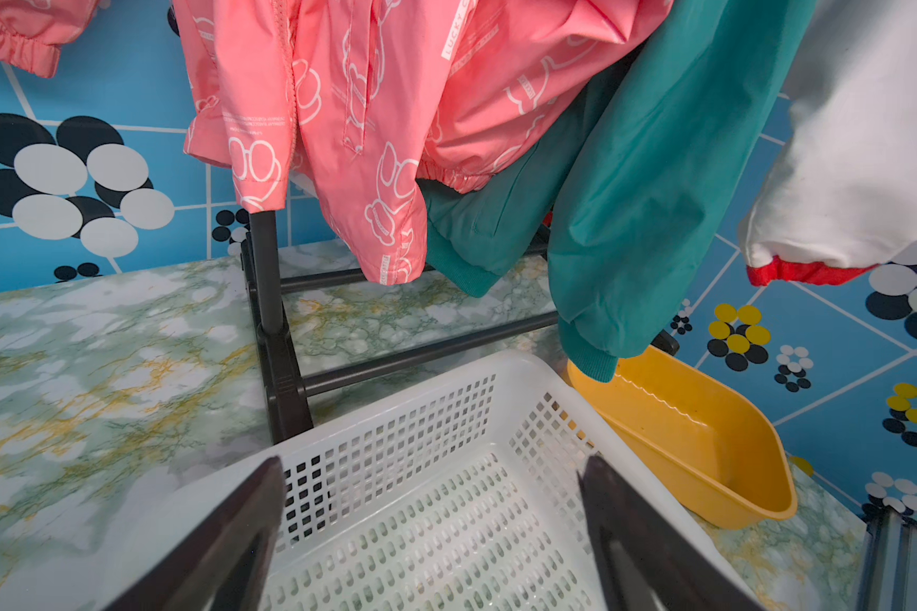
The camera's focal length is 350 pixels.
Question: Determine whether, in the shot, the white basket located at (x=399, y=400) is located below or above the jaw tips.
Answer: Above.

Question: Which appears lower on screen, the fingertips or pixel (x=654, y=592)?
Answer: Pixel (x=654, y=592).

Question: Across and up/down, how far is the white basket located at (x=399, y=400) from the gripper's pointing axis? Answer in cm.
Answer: Left by 2.3 cm, then down by 14.3 cm.

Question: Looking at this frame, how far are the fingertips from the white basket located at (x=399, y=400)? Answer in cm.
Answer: About 22.2 cm.

